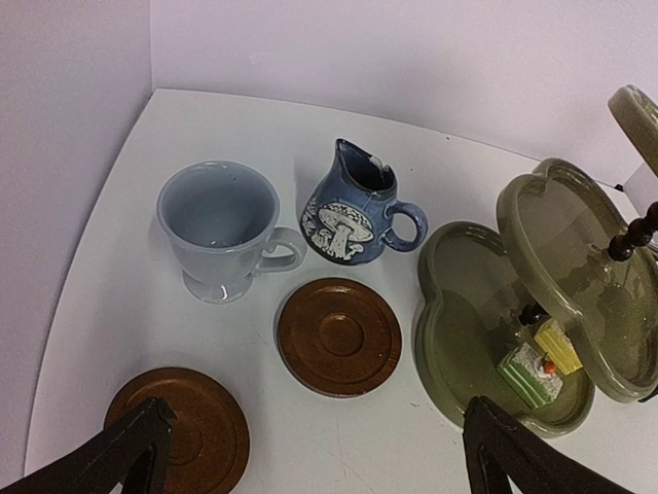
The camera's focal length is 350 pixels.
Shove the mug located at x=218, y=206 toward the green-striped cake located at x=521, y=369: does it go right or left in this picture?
right
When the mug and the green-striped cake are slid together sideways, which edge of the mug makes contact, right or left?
right
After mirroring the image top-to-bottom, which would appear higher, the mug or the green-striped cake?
the green-striped cake
